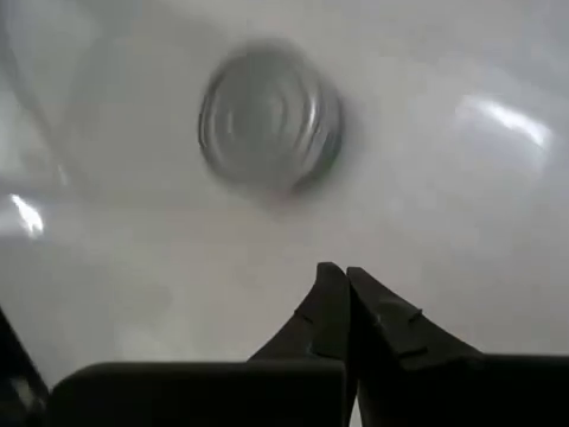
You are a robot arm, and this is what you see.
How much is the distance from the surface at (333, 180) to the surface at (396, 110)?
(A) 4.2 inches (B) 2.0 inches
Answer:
B
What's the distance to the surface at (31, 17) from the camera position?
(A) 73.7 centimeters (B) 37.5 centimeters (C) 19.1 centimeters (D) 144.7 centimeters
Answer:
B
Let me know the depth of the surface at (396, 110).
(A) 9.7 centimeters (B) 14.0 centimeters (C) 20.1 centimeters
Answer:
C
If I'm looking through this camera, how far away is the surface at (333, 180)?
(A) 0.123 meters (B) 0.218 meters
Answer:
B
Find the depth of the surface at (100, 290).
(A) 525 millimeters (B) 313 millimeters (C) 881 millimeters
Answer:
B
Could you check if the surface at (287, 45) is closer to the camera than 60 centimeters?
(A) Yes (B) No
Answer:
A
